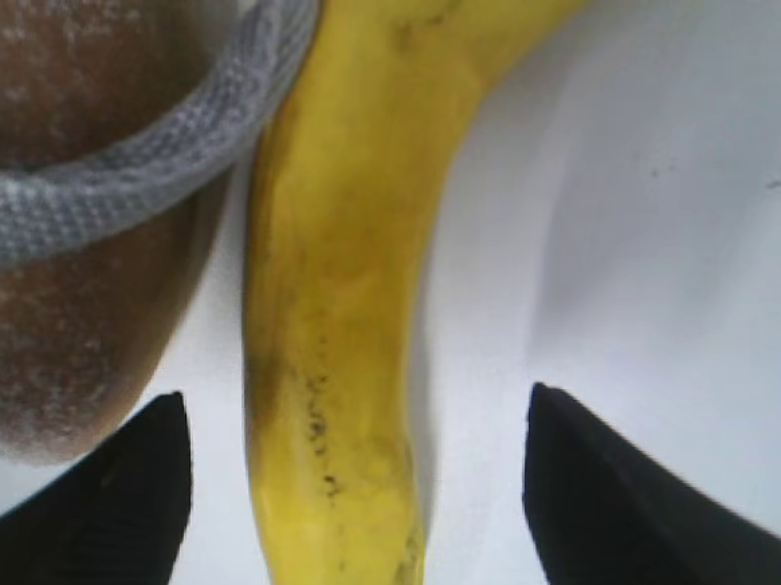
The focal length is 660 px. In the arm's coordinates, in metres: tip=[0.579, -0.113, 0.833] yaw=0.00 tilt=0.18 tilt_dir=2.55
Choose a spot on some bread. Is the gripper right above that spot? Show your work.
Bread: pixel (51, 297)
Spot straight below the gripper: (357, 427)
Gap right in the image ≈ -0.043 m
Gap up in the image ≈ 0.031 m
Image right, in the arm's axes = (cos(yaw), sin(yaw)) = (cos(0.00), sin(0.00)) = (1.000, 0.000)
Image up, in the arm's axes = (-sin(yaw), cos(yaw)) = (0.000, 1.000)
Move = gap right * image right + gap up * image up = -0.043 * (1.000, 0.000) + 0.031 * (0.000, 1.000) = (-0.043, 0.031) m
New position = tip + move = (0.579, -0.113) + (-0.043, 0.031) = (0.536, -0.082) m
Distance to move = sqrt((-0.043)^2 + 0.031^2) = 0.053 m
Lined up (within 0.02 m)? 0.053 >= 0.02, so no
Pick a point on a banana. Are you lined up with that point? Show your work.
Banana: pixel (333, 337)
Spot straight below the gripper: (357, 427)
Gap right in the image ≈ -0.004 m
Gap up in the image ≈ 0.018 m
Image right, in the arm's axes = (cos(yaw), sin(yaw)) = (cos(0.00), sin(0.00)) = (1.000, 0.000)
Image up, in the arm's axes = (-sin(yaw), cos(yaw)) = (0.000, 1.000)
Move = gap right * image right + gap up * image up = -0.004 * (1.000, 0.000) + 0.018 * (0.000, 1.000) = (-0.004, 0.018) m
New position = tip + move = (0.579, -0.113) + (-0.004, 0.018) = (0.575, -0.095) m
Distance to move = sqrt((-0.004)^2 + 0.018^2) = 0.018 m
Lined up (within 0.02 m)? 0.018 < 0.02, so yes
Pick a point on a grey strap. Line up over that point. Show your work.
Grey strap: pixel (118, 181)
Spot straight below the gripper: (357, 427)
Gap right in the image ≈ -0.024 m
Gap up in the image ≈ 0.050 m
Image right, in the arm's axes = (cos(yaw), sin(yaw)) = (cos(0.00), sin(0.00)) = (1.000, 0.000)
Image up, in the arm's axes = (-sin(yaw), cos(yaw)) = (0.000, 1.000)
Move = gap right * image right + gap up * image up = -0.024 * (1.000, 0.000) + 0.050 * (0.000, 1.000) = (-0.024, 0.050) m
New position = tip + move = (0.579, -0.113) + (-0.024, 0.050) = (0.555, -0.063) m
Distance to move = sqrt((-0.024)^2 + 0.050^2) = 0.055 m
Lined up before the move (within 0.02 m)? 0.055 >= 0.02, so no
